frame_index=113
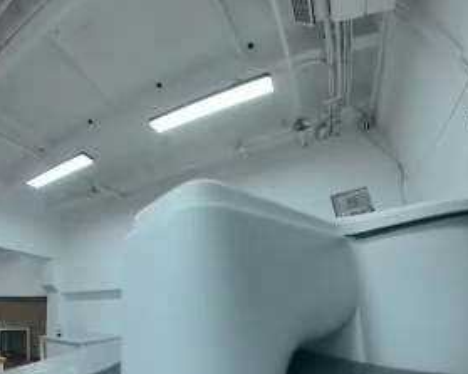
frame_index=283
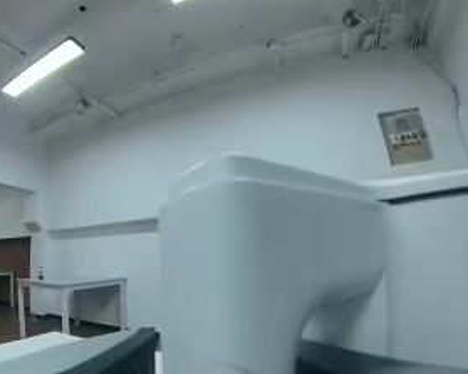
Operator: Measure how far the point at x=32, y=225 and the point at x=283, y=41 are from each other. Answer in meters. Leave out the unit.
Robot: 3.91
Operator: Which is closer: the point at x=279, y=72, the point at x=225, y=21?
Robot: point at x=225, y=21
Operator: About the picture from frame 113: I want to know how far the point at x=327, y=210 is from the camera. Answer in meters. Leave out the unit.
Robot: 2.80
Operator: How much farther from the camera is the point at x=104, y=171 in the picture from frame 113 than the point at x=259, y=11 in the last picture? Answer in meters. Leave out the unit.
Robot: 1.26
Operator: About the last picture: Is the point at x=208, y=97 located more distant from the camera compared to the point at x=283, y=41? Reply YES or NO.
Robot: YES
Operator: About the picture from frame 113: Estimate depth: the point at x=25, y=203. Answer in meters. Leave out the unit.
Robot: 3.33
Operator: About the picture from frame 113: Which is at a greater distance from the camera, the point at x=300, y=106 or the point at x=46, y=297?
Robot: point at x=46, y=297
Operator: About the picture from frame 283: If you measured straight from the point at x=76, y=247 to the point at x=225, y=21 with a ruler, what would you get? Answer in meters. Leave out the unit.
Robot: 3.19
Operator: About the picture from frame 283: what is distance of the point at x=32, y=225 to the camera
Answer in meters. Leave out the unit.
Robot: 2.91
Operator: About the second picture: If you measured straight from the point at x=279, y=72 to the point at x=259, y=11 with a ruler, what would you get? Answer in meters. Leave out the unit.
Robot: 0.66
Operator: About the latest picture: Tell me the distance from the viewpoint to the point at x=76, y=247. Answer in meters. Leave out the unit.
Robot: 2.86
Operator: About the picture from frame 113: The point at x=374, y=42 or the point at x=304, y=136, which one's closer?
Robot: point at x=374, y=42
